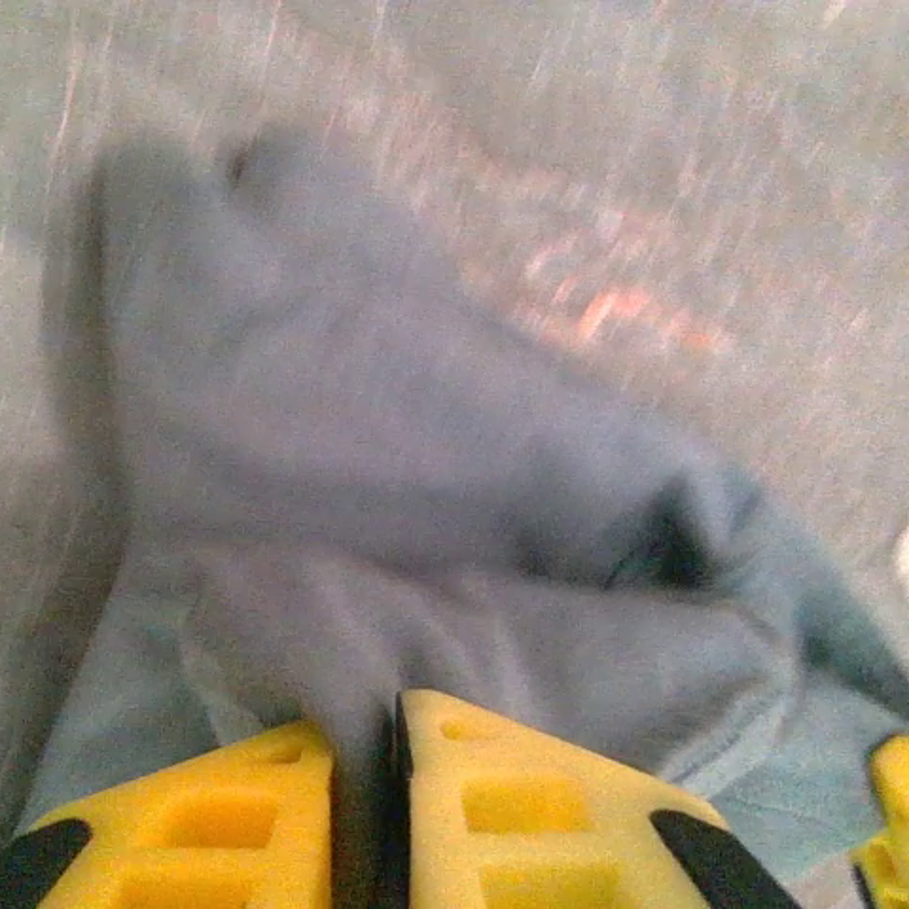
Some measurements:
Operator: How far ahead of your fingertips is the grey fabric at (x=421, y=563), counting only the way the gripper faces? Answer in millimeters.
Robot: Approximately 52 mm.
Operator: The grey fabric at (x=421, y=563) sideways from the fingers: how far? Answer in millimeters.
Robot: Best guess: 10 mm to the right.
